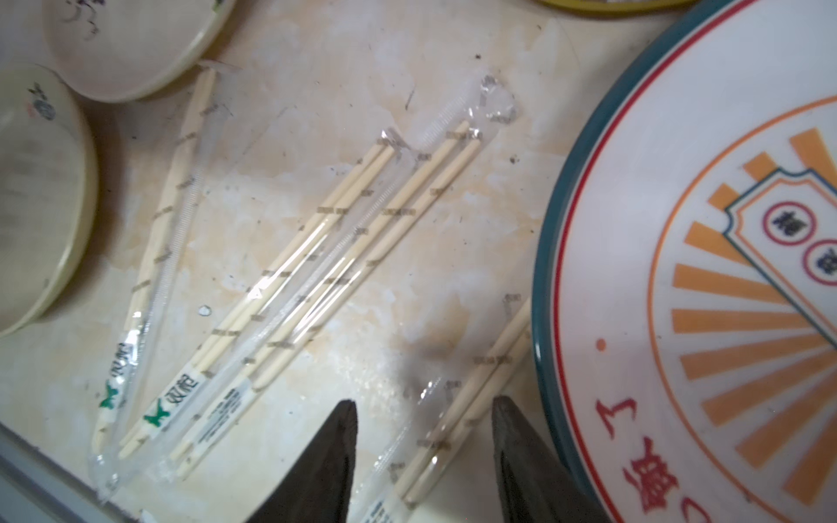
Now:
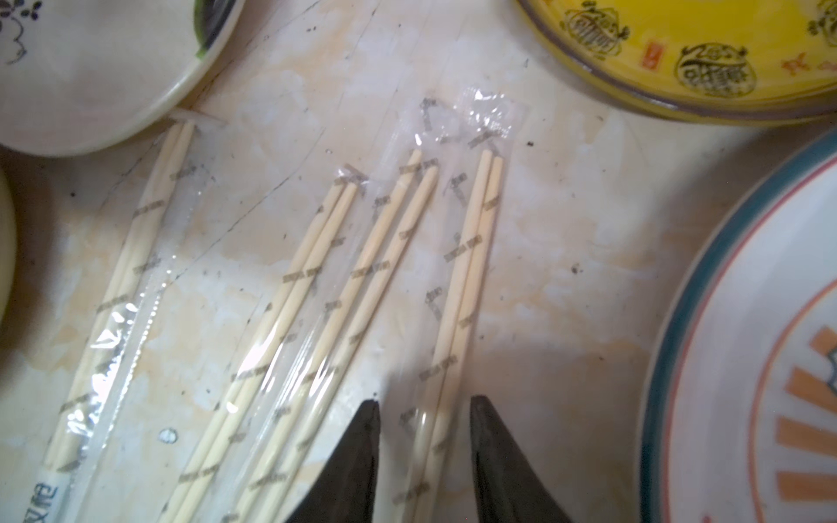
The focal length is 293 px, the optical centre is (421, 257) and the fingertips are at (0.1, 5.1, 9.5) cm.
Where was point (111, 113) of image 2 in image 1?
[152, 65]
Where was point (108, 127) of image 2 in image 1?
[151, 75]
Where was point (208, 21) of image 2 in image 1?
out of view
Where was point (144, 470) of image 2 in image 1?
[189, 336]
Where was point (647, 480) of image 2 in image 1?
[537, 313]
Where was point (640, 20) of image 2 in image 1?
out of view
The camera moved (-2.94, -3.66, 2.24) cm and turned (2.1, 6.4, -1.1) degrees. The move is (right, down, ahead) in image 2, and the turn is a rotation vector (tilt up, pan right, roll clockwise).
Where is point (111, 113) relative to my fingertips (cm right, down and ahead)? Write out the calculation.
Same point in image 1: (152, 65)
Lens distortion: small, but non-square pixels can throw off triangulation
Depth by eye ≈ 13.0 cm
Right of the camera ≈ -13.8 cm
Down from the camera ≈ -6.0 cm
From the fingertips = (right, down, depth) - fingertips = (-13.8, -6.0, 13.0) - (0.1, 5.1, 9.5) = (-13.9, -11.1, 3.5) cm
Is that point where the fingertips would close? no
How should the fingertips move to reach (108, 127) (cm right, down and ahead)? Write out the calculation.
Same point in image 1: (151, 75)
Lens distortion: small, but non-square pixels can throw off triangulation
Depth by eye ≈ 12.2 cm
Right of the camera ≈ -13.1 cm
Down from the camera ≈ -5.1 cm
From the fingertips = (right, down, depth) - fingertips = (-13.1, -5.1, 12.2) - (0.1, 5.1, 9.5) = (-13.2, -10.2, 2.7) cm
Is that point where the fingertips would close? no
